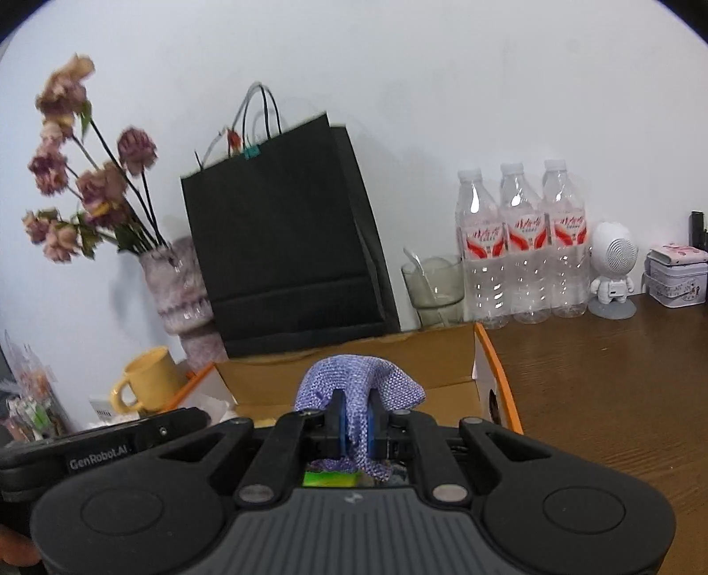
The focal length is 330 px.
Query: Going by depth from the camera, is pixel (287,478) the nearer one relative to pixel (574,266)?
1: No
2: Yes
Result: 2
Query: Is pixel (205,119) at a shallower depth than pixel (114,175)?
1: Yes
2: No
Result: 2
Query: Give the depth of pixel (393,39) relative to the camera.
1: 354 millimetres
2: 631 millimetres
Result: 1
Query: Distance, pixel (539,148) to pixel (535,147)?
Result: 7 millimetres
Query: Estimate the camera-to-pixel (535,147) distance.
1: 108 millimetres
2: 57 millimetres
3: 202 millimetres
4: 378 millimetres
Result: 4
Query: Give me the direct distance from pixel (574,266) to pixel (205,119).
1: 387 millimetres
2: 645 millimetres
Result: 2
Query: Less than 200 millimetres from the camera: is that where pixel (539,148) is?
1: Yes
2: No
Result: 2
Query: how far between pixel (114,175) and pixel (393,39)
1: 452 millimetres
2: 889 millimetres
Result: 1
